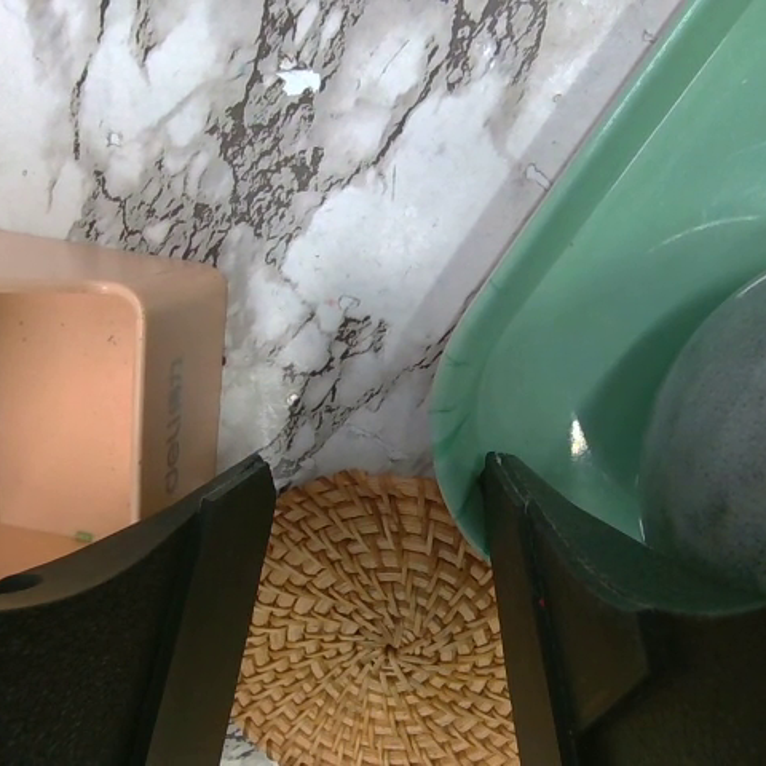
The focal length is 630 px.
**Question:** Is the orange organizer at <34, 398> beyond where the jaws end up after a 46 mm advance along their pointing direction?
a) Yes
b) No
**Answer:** b)

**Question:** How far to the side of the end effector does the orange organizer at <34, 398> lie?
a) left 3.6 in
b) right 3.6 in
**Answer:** a)

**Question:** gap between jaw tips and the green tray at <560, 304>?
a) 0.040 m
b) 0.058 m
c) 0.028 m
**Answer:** b)

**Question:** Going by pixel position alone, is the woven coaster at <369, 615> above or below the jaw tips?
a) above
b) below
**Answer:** b)

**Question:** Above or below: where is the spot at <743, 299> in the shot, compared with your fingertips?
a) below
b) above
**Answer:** b)

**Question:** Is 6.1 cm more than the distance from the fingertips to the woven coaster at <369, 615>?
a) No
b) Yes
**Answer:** b)

